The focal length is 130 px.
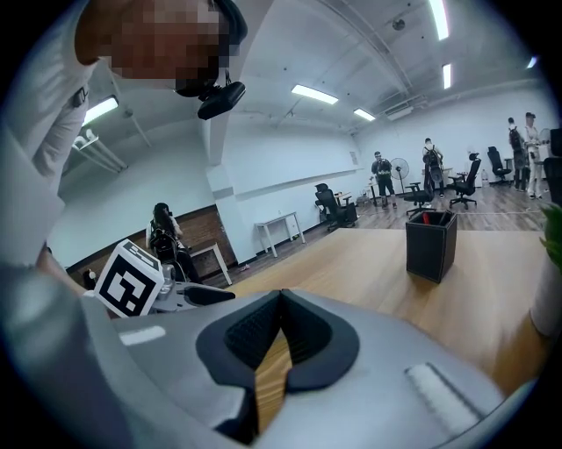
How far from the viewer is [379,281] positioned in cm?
24.1

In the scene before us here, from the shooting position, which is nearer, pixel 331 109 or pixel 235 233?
pixel 235 233

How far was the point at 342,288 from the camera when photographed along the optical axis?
0.891 ft

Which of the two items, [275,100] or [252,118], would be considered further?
[252,118]

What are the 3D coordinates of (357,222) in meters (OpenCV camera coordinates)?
(1.894, -0.024, 3.036)

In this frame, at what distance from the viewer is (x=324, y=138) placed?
3.986 meters

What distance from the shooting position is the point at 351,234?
1.832ft

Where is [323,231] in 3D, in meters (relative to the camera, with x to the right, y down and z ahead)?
(1.065, 0.199, 3.277)

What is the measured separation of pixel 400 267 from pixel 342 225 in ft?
9.506

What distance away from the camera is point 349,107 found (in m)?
3.092

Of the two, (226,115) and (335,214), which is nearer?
(226,115)

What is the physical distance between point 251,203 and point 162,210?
1.840 m

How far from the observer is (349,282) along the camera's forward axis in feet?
0.922

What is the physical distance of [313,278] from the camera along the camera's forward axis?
35.5 centimetres

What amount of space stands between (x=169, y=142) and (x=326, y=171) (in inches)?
166.59

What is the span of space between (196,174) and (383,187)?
4669mm

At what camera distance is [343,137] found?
14.805 feet
